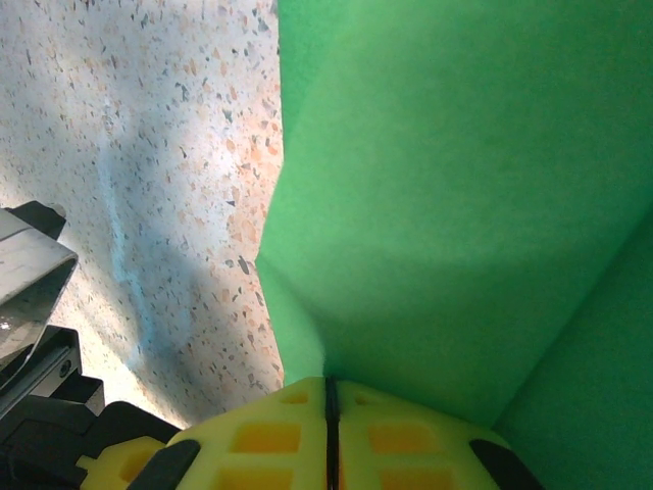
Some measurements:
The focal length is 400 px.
Tell me by how much pixel (153, 440) is farther from the camera than pixel (623, 305).
Answer:
6.4 centimeters
Tell me by how much pixel (174, 107) is farther from the camera than pixel (232, 444).
Answer:
4.0 centimeters
Tell me by how much pixel (245, 299) is farther from the camera than pixel (429, 258).
Answer:
4.2 centimeters
What is the direct line distance between pixel (232, 444) and pixel (174, 107)?
Answer:
8.2 centimeters
